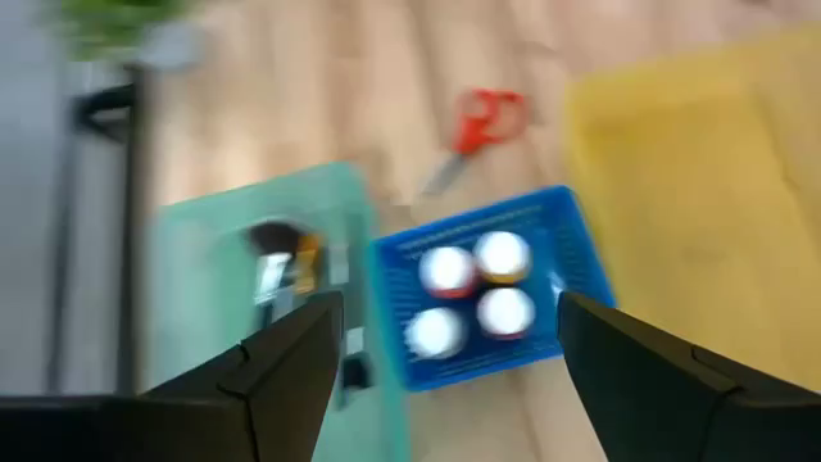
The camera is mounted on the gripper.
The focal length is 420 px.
Query: If a fog effect that thickens with distance were added to this image, which of the red scissors or the white cap at (506, 308) would stay more clearly visible? Answer in JSON.
Result: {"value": "the white cap"}
Query: Suppose the blue basket at (540, 213) gets nudged to the left in the picture; would it end up more centred? Answer in JSON.
Result: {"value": "yes"}
Query: Suppose the planner mirrors the frame horizontally. Which side, right or left, holds the blue basket at (540, 213)? Answer in JSON.
Result: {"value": "left"}
Query: If y counts upward from the bottom of the image, does min(y of the red scissors, y of the white cap at (506, 308)) equal the y of the red scissors? Answer in JSON.
Result: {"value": "no"}
Query: For the red scissors and the white cap at (506, 308) to be equally far from the camera by moving only the red scissors, should the red scissors go toward the camera or away from the camera? Answer in JSON.
Result: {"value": "toward the camera"}
